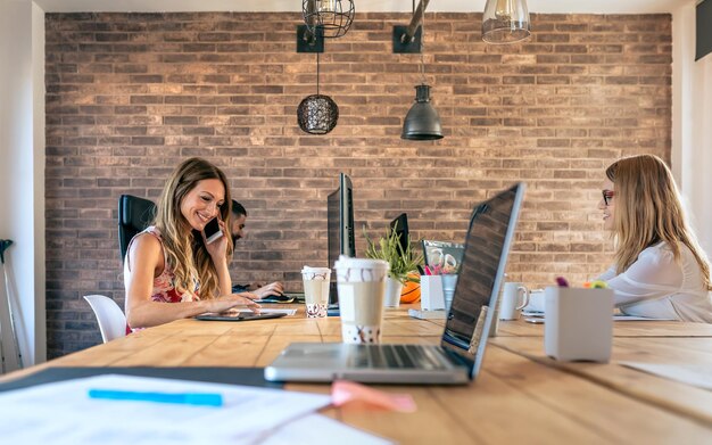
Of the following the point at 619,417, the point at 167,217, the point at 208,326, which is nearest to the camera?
the point at 619,417

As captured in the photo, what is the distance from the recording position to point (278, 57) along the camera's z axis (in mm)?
4953

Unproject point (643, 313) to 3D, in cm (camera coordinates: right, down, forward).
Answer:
(104, 33, 242)

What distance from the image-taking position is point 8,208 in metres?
4.81

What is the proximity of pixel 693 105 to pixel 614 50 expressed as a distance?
691 millimetres

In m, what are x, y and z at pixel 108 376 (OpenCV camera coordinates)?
(-0.29, 0.18, 0.78)

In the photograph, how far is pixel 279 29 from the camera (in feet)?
16.3

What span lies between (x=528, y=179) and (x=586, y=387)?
4.35 metres

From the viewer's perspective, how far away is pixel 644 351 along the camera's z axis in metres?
1.13

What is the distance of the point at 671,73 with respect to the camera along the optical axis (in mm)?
5004

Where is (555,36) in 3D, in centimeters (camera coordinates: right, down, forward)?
(149, -139, 501)

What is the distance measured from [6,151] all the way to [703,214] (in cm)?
503

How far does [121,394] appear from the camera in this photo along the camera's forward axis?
634mm

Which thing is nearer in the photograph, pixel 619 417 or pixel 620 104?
pixel 619 417

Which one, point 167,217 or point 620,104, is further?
point 620,104

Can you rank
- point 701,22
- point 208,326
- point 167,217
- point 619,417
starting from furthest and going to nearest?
point 701,22 > point 167,217 > point 208,326 > point 619,417

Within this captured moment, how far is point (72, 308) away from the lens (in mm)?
4887

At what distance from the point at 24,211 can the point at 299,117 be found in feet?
6.88

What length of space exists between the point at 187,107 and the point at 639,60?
11.1 ft

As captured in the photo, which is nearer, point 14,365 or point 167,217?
point 167,217

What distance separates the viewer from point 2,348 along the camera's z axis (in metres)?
4.75

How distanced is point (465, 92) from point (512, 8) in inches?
81.2

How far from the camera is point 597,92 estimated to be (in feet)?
16.4
